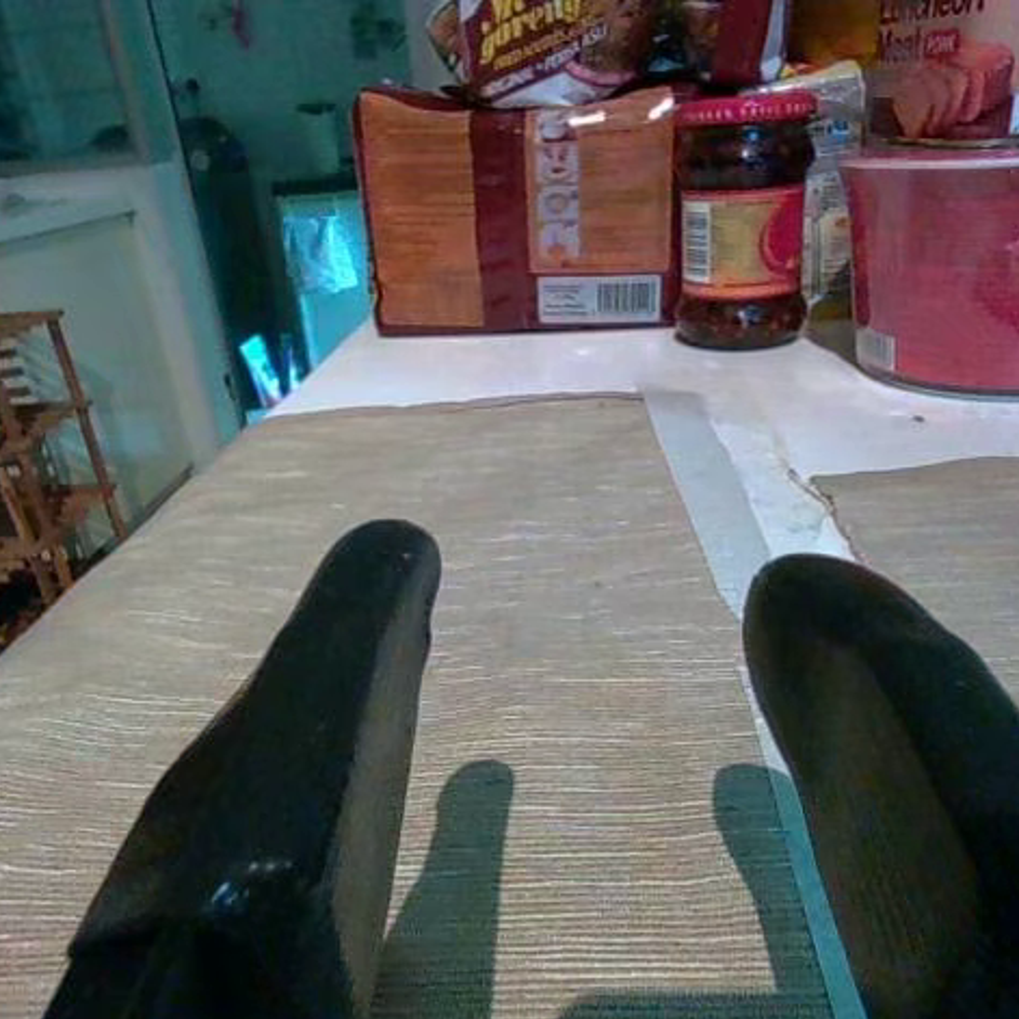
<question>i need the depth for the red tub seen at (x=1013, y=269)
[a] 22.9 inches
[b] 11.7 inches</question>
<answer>[b] 11.7 inches</answer>
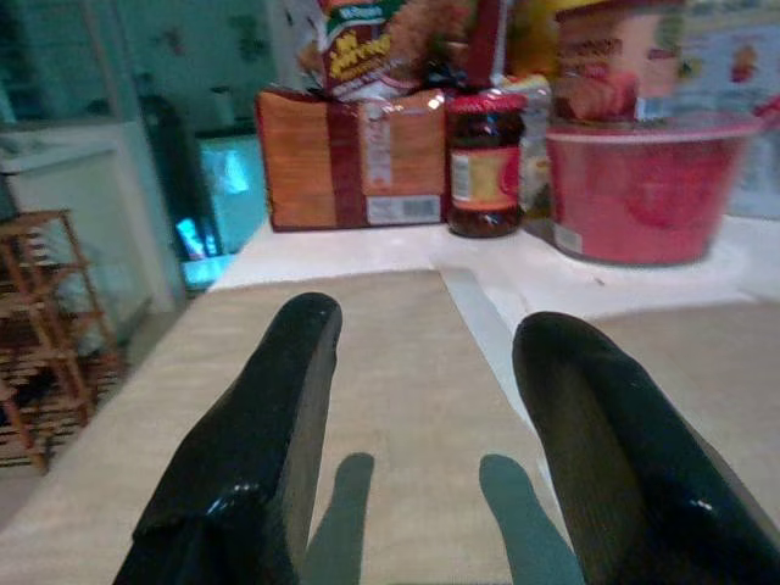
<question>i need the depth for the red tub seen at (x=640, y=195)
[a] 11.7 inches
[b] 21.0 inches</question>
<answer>[a] 11.7 inches</answer>
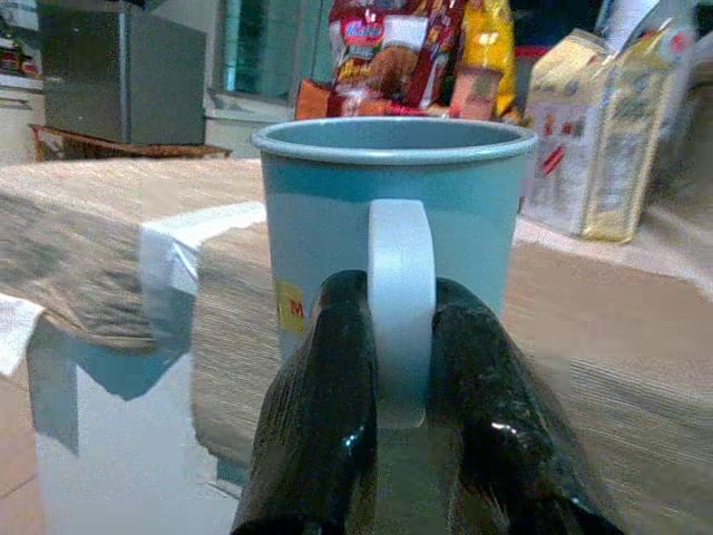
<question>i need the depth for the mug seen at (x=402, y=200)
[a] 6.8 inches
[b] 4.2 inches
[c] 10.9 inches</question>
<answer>[b] 4.2 inches</answer>
